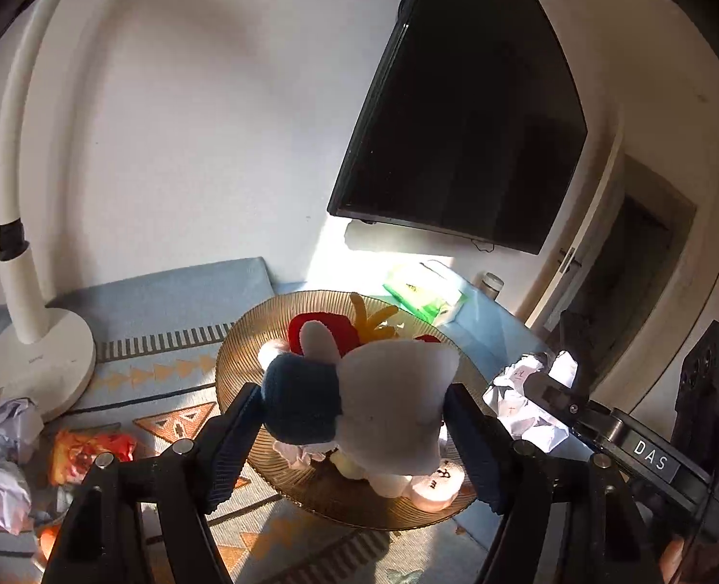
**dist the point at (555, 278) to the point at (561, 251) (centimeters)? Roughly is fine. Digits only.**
19

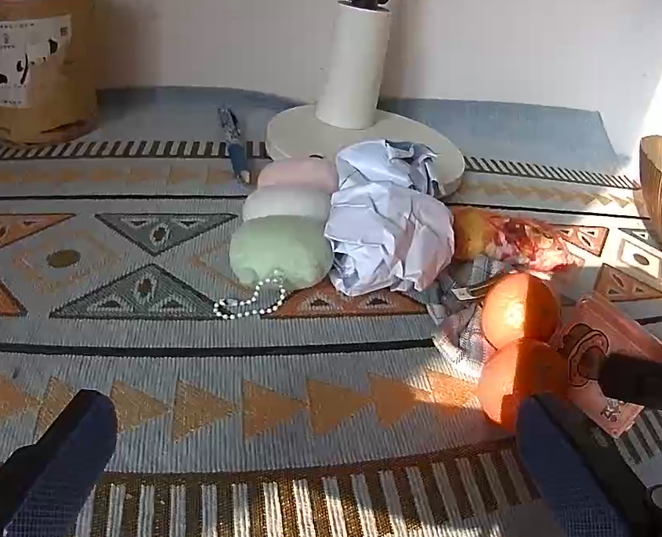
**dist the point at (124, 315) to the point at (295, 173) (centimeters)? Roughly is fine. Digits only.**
13

